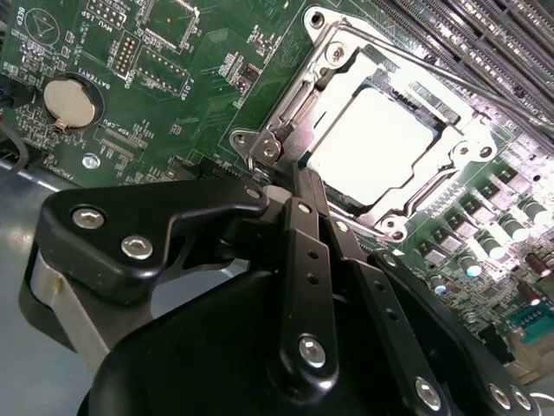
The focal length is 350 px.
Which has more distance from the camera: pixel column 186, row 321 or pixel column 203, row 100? Pixel column 203, row 100.
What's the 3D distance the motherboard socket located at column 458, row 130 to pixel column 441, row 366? Around 97 millimetres.
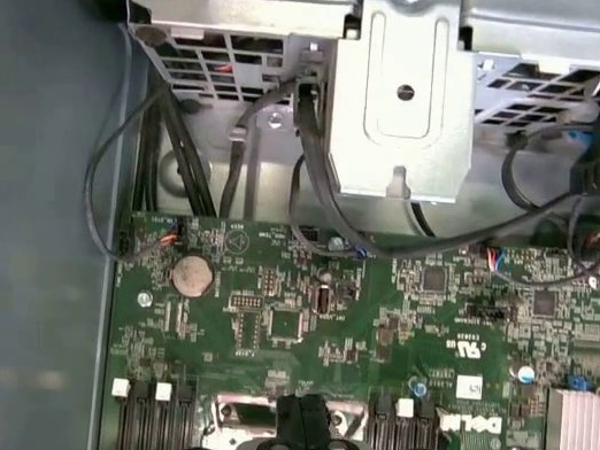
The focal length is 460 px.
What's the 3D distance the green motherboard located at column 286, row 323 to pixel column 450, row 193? Around 112 millimetres.
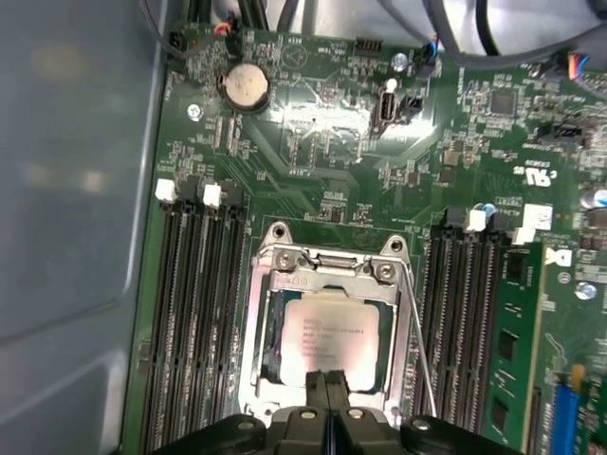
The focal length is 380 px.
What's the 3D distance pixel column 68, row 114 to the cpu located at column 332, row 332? Around 130 millimetres.
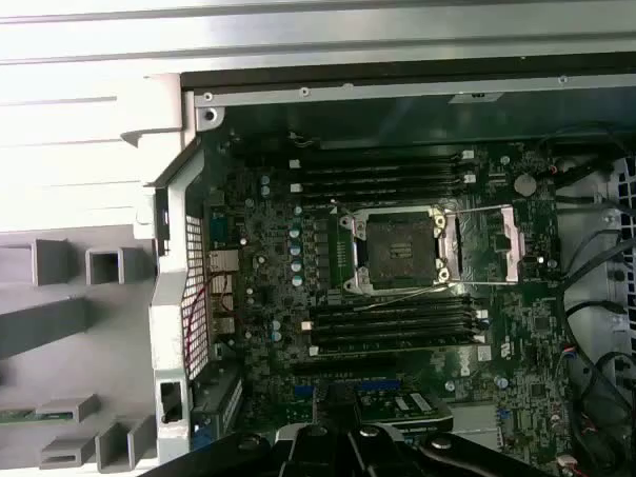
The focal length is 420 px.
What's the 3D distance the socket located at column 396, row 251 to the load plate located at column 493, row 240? Around 88 millimetres.
